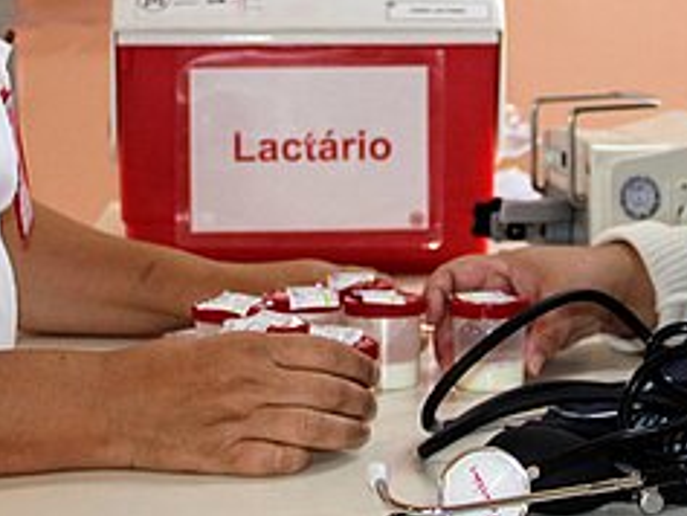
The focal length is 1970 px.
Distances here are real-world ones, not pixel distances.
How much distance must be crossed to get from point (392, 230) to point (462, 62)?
20 centimetres

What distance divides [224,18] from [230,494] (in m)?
0.97

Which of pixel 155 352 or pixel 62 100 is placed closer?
pixel 155 352

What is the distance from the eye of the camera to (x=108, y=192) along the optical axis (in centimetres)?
357

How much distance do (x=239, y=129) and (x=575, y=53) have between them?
1.55 metres

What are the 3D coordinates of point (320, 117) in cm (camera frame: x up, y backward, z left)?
(15, -212, 2)

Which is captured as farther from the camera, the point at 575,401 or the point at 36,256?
the point at 36,256

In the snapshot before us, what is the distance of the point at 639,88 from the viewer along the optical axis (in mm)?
3592

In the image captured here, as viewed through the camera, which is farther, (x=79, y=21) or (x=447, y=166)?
(x=79, y=21)

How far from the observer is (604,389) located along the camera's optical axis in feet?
4.41

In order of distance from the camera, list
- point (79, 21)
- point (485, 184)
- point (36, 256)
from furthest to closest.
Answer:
point (79, 21) > point (485, 184) > point (36, 256)

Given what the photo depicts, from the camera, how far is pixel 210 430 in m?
1.24

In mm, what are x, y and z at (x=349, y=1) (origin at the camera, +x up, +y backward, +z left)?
(273, -2100, -6)

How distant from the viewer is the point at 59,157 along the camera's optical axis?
11.7 ft

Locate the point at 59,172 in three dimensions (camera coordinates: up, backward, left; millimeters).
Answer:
(153, -3565, 509)

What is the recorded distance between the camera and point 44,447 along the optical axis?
48.6 inches

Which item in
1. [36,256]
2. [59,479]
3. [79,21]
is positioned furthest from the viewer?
[79,21]

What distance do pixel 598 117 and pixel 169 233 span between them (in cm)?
98

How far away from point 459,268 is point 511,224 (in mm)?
479

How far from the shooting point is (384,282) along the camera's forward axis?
1618 mm

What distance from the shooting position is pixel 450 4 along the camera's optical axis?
6.88 ft

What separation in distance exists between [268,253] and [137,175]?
0.16 meters

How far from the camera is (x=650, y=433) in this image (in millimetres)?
1147
